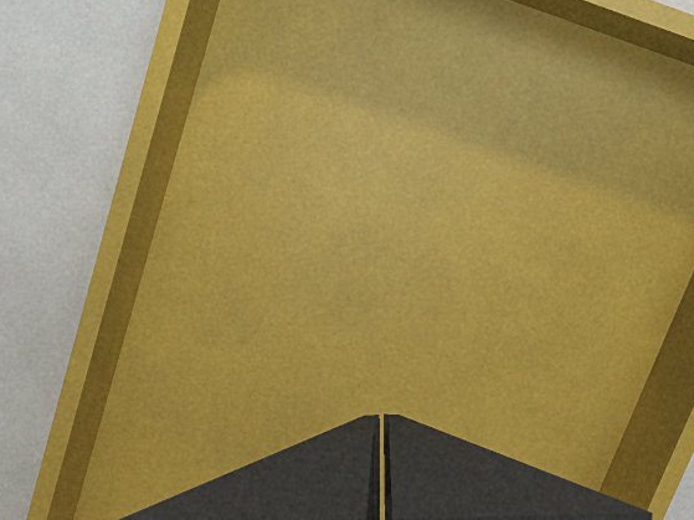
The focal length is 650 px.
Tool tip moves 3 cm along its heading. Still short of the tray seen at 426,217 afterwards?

Yes

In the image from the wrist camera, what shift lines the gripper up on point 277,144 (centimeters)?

2.9 cm left and 5.9 cm up

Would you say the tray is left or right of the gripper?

Right

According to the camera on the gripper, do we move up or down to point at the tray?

Up

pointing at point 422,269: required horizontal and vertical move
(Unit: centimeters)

1.2 cm right and 2.2 cm up

